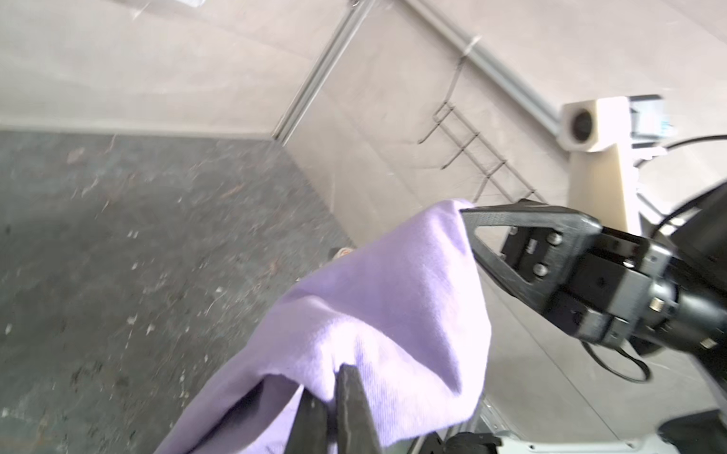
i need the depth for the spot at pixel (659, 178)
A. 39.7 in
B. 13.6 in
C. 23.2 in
C
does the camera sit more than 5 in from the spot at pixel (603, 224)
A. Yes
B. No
A
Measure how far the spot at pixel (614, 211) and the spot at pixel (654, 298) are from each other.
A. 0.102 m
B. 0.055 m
B
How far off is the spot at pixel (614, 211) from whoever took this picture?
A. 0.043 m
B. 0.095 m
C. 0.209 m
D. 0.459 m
C
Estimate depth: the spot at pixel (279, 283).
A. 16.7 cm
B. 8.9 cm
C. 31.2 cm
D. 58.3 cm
D
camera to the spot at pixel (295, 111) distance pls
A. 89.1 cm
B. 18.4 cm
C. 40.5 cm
A
